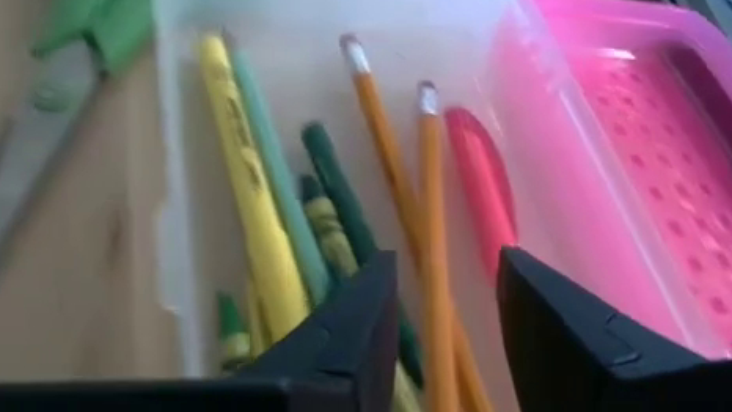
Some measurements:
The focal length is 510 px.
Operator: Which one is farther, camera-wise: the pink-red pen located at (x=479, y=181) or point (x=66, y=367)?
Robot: The pink-red pen located at (x=479, y=181) sits farther back.
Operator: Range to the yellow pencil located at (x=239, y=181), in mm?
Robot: I'd estimate 152 millimetres.
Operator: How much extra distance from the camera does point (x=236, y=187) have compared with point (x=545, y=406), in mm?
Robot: Point (x=236, y=187) is 75 millimetres farther back.
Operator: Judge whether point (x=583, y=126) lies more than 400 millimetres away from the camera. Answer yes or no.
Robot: no
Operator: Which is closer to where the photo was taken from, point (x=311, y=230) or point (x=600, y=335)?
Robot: Point (x=600, y=335), by the look of it.
